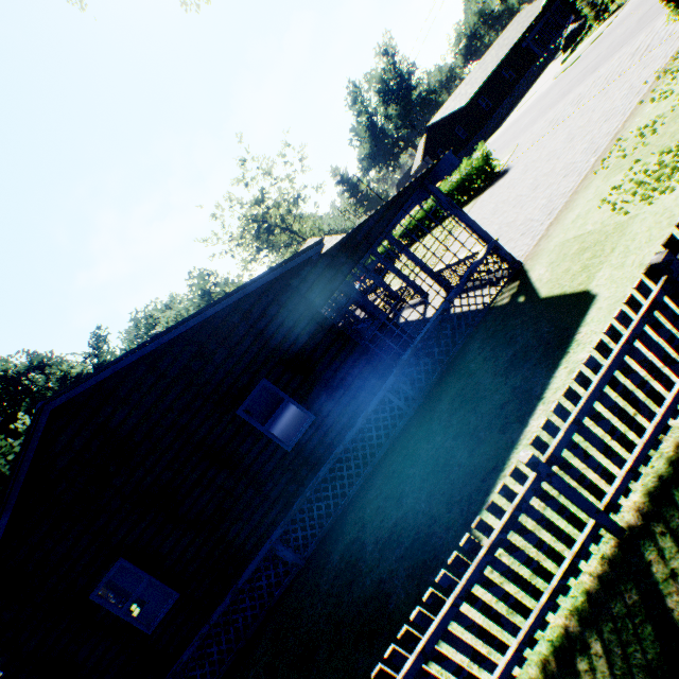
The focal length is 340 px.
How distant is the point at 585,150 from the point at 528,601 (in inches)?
513

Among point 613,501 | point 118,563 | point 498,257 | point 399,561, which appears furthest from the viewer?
point 498,257

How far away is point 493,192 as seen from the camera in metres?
18.0

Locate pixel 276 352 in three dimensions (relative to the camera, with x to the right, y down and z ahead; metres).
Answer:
(-1.52, 0.32, 8.15)

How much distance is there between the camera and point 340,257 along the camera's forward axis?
7.92 meters

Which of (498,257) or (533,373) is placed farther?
(498,257)

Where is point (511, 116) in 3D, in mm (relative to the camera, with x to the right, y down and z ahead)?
(17377, -22510, 34219)

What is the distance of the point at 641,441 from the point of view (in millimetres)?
3430

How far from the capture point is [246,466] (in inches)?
316

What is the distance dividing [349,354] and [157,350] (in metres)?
4.45

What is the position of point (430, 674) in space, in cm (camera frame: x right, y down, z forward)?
(82, 302, 306)

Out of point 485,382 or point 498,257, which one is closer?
point 485,382

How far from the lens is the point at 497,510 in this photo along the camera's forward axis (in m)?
3.19

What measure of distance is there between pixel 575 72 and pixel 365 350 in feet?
83.4

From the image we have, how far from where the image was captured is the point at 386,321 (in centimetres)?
868

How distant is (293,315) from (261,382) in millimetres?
1768

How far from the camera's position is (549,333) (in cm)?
630

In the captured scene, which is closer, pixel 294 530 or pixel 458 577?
pixel 458 577

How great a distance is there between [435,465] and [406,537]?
1.38 meters

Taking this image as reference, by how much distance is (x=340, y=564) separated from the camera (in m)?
6.95

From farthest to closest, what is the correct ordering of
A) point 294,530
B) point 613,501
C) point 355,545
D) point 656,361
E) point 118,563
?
1. point 294,530
2. point 118,563
3. point 355,545
4. point 656,361
5. point 613,501

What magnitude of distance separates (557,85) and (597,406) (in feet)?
96.1

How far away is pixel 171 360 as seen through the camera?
7766 millimetres
